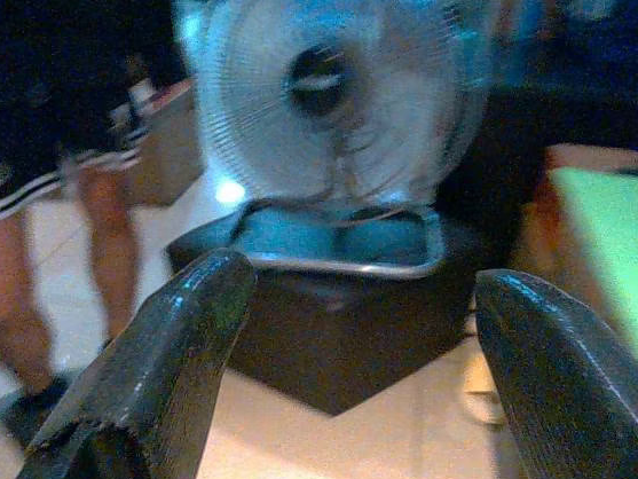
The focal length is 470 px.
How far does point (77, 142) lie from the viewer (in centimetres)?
67.1

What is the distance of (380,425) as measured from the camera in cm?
86.3

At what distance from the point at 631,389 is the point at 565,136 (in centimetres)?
93.6

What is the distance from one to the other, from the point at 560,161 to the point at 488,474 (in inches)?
22.36

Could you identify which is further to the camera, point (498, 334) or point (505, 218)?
point (505, 218)

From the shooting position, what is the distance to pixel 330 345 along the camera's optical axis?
78.4 centimetres

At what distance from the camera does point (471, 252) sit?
2.739ft

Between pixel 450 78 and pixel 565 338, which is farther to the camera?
pixel 450 78

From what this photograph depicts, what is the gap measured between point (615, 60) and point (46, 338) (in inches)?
48.56

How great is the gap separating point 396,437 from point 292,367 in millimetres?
229

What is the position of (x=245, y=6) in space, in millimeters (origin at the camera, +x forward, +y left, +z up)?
(677, 106, 340)

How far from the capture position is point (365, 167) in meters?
0.78

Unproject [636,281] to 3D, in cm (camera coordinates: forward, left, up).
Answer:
(42.4, -29.4, -3.9)

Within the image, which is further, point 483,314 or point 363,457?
point 363,457

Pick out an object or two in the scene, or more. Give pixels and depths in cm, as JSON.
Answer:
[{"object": "metal tray", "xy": [340, 238], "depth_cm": 83.4}]

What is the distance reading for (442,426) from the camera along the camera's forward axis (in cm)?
85.7

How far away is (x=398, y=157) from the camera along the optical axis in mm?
747

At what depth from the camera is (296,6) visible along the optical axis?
64.9 cm
